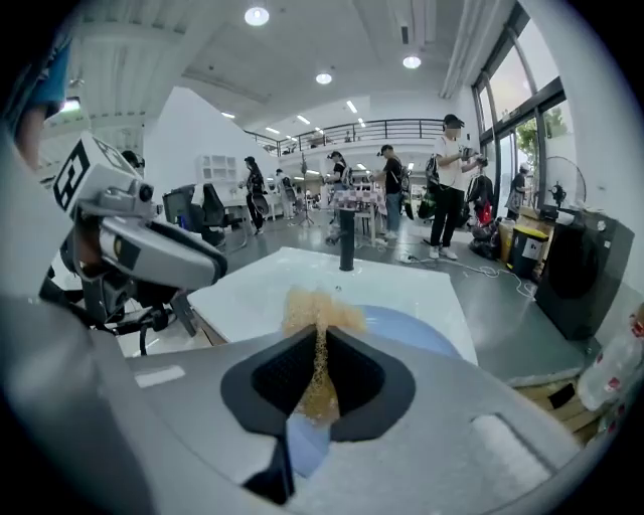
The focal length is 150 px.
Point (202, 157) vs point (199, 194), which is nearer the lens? point (199, 194)
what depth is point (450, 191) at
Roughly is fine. about 4ft
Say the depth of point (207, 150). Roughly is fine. about 9ft
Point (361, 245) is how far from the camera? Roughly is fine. about 7ft
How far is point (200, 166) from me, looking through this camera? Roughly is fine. about 8ft
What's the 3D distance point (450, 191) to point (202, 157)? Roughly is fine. about 15ft
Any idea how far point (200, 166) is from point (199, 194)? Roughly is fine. about 7ft
